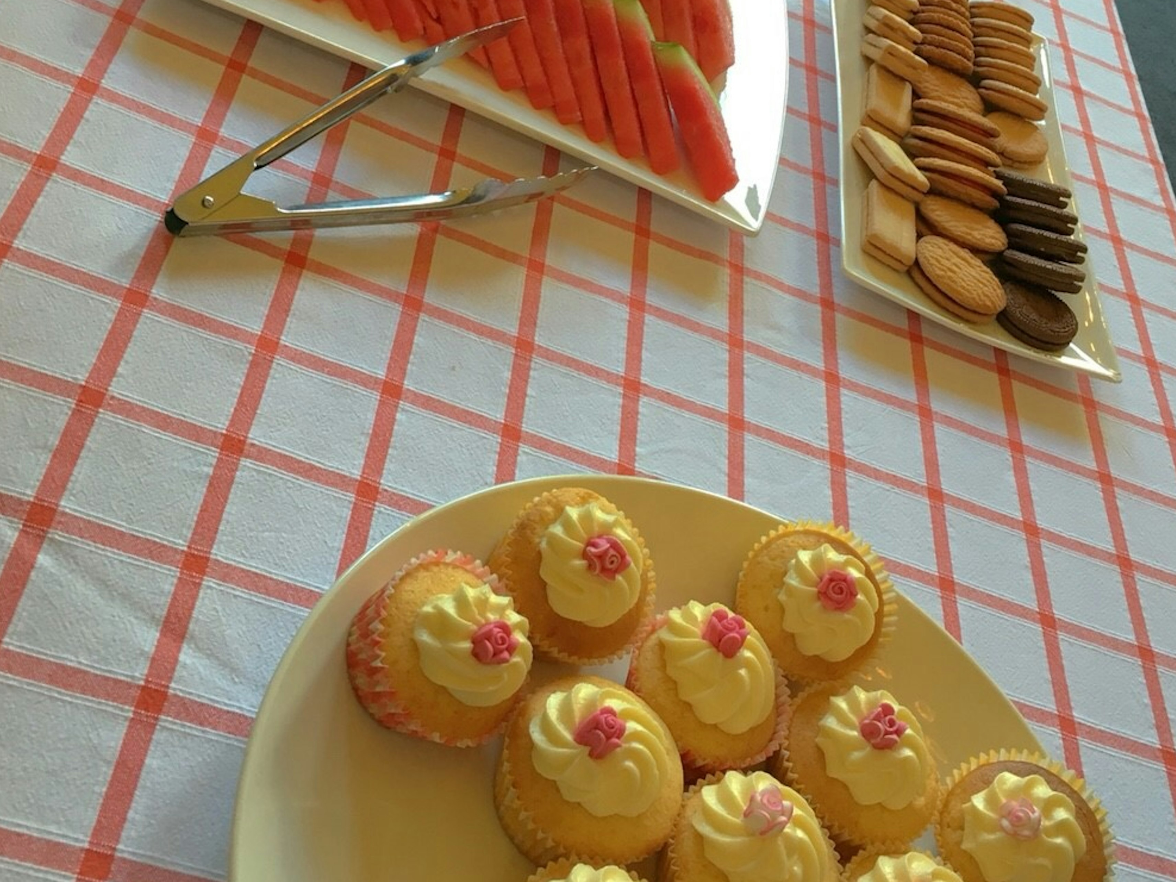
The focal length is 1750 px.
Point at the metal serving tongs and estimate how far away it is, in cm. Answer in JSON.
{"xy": [264, 213], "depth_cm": 74.2}
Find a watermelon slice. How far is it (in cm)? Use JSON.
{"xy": [577, 38], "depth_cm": 85.5}
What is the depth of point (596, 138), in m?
0.846
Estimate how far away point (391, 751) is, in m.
0.633
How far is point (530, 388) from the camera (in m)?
0.768
